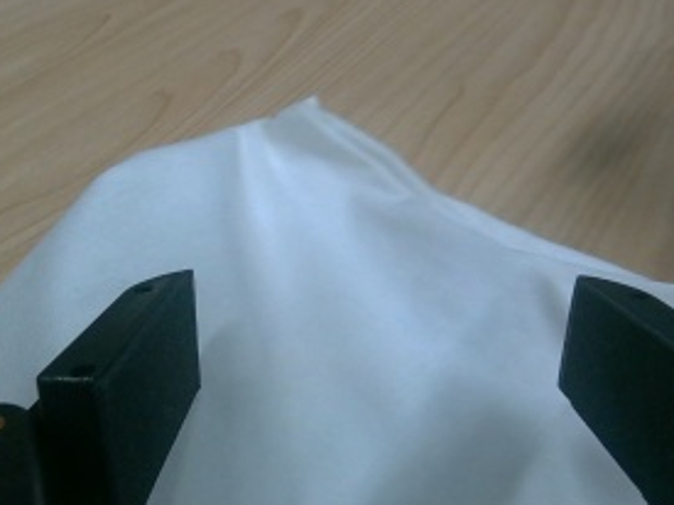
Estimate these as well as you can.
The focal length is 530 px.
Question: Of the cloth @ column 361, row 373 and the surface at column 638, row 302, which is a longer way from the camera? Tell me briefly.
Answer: The cloth @ column 361, row 373 is the farther one.

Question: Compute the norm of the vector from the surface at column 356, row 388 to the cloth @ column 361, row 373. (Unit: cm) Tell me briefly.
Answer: approx 0.3 centimetres

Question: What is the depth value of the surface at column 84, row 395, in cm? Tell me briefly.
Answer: Somewhere near 6.3 centimetres.

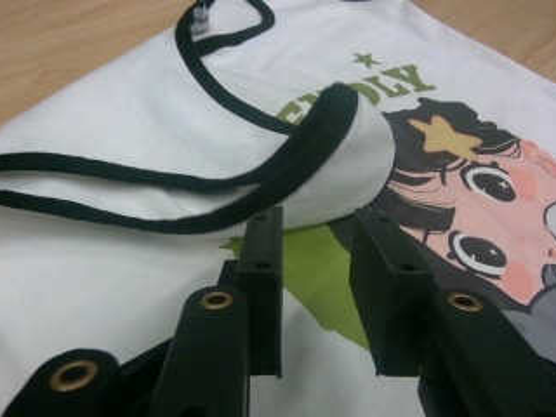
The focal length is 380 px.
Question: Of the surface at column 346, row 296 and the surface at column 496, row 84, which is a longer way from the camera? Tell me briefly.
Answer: The surface at column 496, row 84 is the farther one.

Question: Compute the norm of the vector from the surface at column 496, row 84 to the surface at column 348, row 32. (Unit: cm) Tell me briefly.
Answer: approx 10.4 centimetres

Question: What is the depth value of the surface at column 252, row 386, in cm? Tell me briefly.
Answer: Somewhere near 10.7 centimetres.

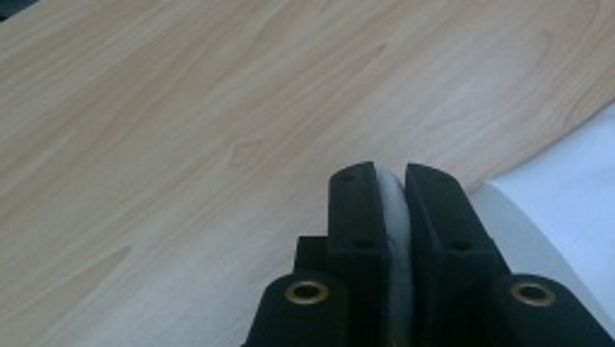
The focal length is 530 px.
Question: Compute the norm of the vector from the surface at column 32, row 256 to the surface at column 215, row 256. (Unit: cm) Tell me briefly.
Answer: approx 9.3 centimetres

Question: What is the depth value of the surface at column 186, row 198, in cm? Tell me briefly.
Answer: Somewhere near 27.0 centimetres.

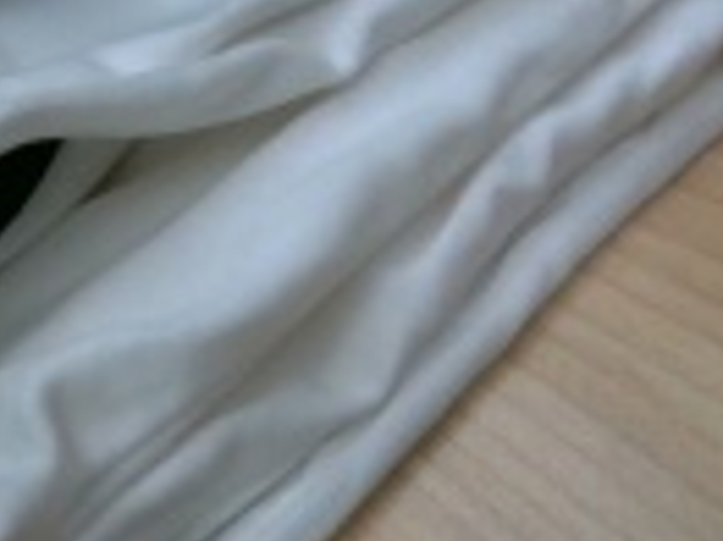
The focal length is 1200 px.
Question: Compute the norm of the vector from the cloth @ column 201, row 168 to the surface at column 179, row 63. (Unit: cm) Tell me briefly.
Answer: approx 1.5 centimetres

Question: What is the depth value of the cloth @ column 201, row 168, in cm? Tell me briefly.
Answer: Somewhere near 16.3 centimetres.

